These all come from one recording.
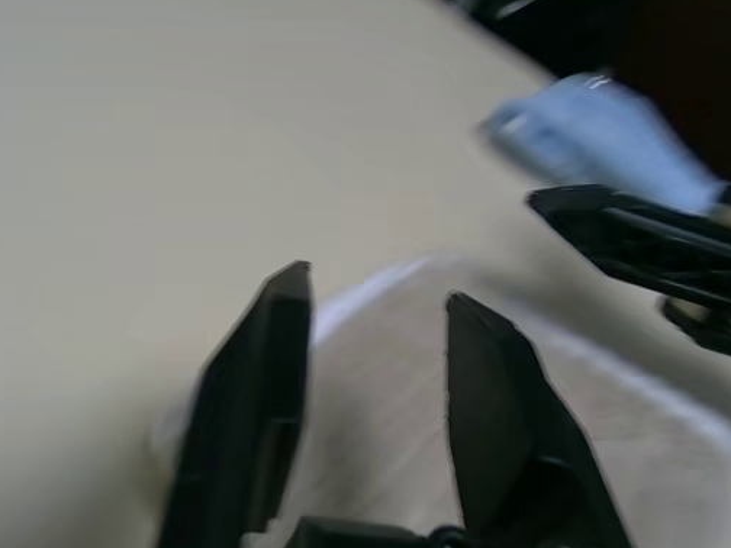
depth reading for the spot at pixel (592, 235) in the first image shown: 239 mm.
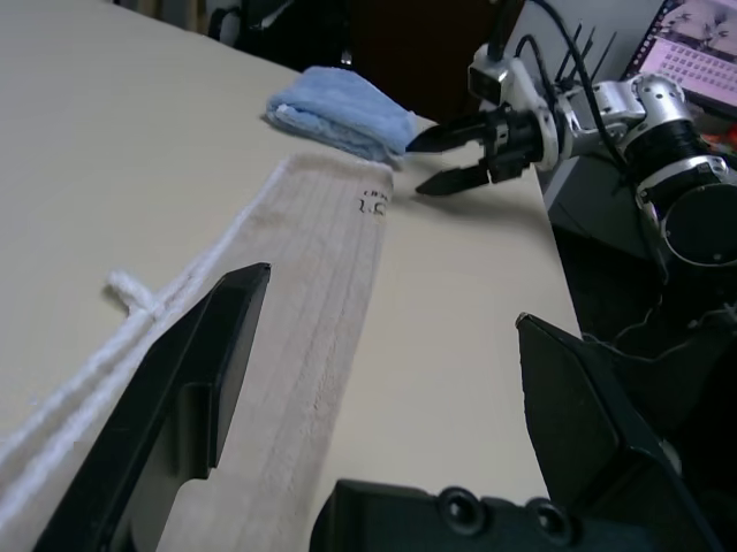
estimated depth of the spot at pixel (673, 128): 364 mm.
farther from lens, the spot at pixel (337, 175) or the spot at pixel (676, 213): The spot at pixel (337, 175).
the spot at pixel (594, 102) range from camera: 380 mm.
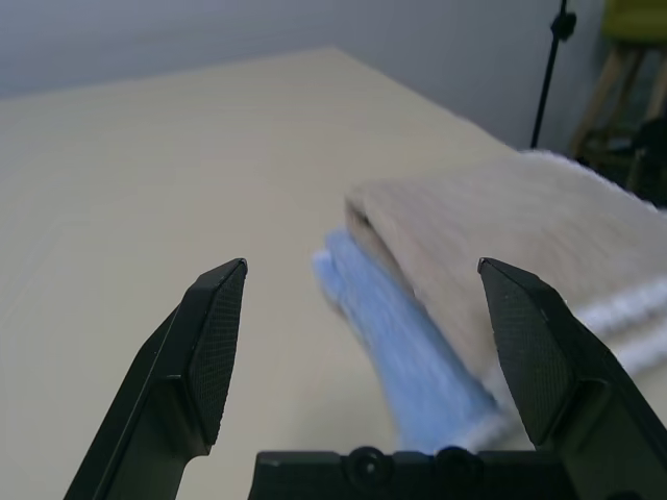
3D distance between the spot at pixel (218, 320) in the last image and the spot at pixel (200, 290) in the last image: 9 mm.
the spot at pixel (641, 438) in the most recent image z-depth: 63 mm.
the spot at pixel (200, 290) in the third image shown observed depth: 102 mm.
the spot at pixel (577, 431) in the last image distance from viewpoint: 77 mm.
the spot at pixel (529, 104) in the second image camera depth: 384 mm.
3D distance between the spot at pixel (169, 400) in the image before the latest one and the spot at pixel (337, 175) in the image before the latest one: 400 mm.
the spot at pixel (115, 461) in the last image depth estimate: 64 mm.
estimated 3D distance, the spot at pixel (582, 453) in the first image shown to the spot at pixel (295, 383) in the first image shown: 44 mm.
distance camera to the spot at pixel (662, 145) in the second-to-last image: 366 mm.
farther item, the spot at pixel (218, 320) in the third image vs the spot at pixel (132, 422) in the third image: The spot at pixel (218, 320) in the third image.
